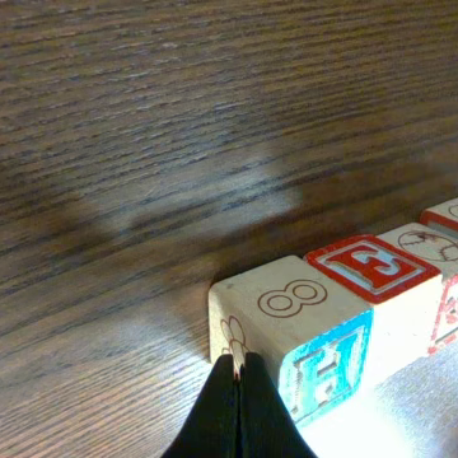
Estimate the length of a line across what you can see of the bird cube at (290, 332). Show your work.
Physical span ≈ 4.6 cm
Edges: (220, 281), (359, 383)
Span in the image = sqrt((359 - 220)^2 + (383 - 281)^2) = 172 px
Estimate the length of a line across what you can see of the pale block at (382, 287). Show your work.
Physical span ≈ 4.1 cm
Edges: (358, 235), (415, 358)
Span in the image = sqrt((415 - 358)^2 + (358 - 235)^2) = 136 px
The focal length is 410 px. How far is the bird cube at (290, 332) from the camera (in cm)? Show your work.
Distance from the camera = focal length * physical span / span in the image = 410 * 4.6 / 172 = 11.0 cm
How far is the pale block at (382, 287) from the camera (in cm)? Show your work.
Distance from the camera = focal length * physical span / span in the image = 410 * 4.1 / 136 = 12.4 cm
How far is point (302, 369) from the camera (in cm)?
9.4
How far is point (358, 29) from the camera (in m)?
0.111
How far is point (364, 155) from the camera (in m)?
0.129
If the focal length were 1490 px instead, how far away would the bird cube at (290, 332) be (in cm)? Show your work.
Distance from the camera = focal length * physical span / span in the image = 1490 * 4.6 / 172 = 39.8 cm
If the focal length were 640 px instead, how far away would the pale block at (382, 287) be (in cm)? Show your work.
Distance from the camera = focal length * physical span / span in the image = 640 * 4.1 / 136 = 19.3 cm
